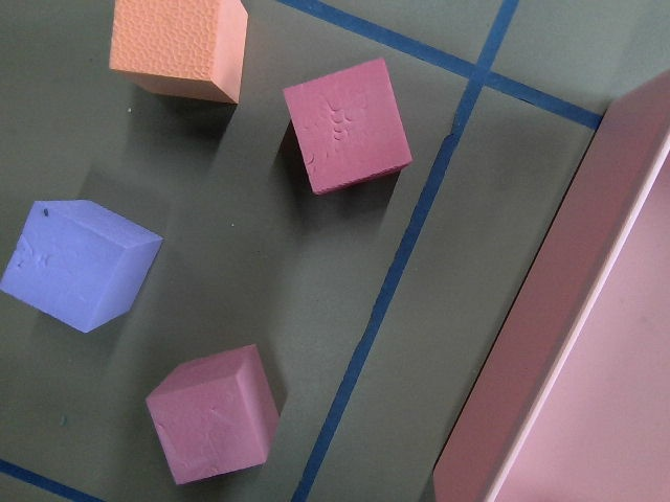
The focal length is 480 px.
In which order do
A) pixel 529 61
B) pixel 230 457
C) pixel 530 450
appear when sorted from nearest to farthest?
pixel 230 457
pixel 529 61
pixel 530 450

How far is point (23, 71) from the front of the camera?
1.092 feet

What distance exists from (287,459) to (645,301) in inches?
10.93

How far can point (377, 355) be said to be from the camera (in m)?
0.345

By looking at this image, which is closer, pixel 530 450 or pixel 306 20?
pixel 306 20

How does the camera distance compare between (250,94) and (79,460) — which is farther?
(79,460)

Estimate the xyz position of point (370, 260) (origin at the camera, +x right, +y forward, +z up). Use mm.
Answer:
(24, 339, -8)

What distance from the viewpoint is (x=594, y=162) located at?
1.002 feet

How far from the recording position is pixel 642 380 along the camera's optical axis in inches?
13.41

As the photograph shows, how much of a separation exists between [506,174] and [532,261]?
0.209ft

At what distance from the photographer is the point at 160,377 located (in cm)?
35.2

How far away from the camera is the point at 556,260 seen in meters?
0.298

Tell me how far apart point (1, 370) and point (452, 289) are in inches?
13.17

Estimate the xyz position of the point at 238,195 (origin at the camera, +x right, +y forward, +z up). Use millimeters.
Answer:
(-68, 337, 38)

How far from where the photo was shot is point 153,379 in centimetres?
35.2

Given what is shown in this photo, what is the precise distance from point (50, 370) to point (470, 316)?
0.307 meters

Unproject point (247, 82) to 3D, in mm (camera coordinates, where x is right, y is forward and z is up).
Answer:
(-60, 329, 114)

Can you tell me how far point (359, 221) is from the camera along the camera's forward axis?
336 millimetres

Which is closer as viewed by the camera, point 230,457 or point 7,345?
point 230,457

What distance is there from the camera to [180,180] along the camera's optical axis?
13.28 inches

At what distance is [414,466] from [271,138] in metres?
0.257

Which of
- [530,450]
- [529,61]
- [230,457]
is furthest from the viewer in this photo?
[530,450]

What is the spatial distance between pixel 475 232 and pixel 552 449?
167mm
